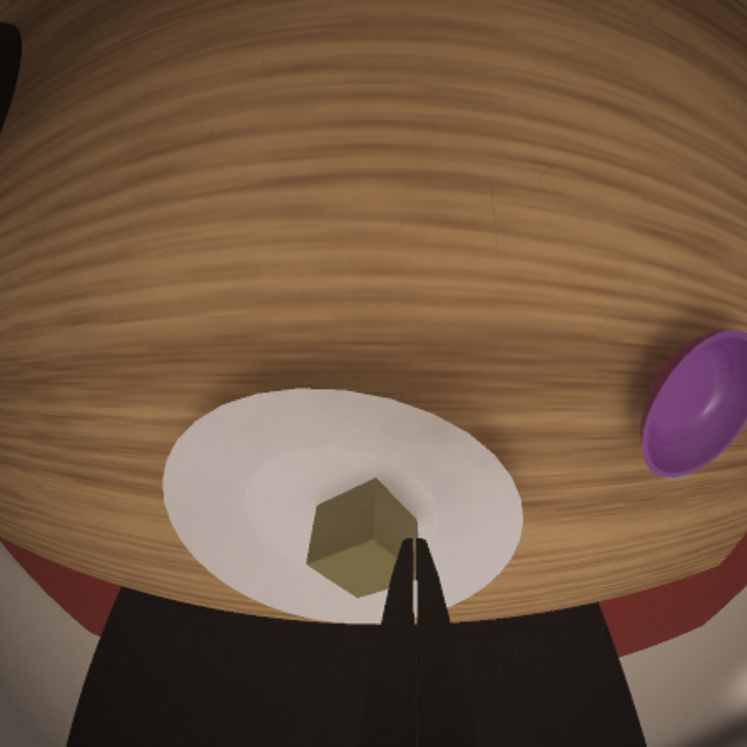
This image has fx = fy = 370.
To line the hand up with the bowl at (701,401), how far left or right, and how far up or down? right 15.1cm, up 1.3cm
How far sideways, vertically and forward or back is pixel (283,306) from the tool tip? left 4.6cm, up 5.7cm, forward 5.6cm
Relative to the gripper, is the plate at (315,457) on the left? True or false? true
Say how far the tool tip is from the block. 3.9cm
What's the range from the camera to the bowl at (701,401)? 15.1cm
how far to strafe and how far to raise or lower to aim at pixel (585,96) right 6.0cm, up 13.7cm
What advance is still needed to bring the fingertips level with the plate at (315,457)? 5.2cm
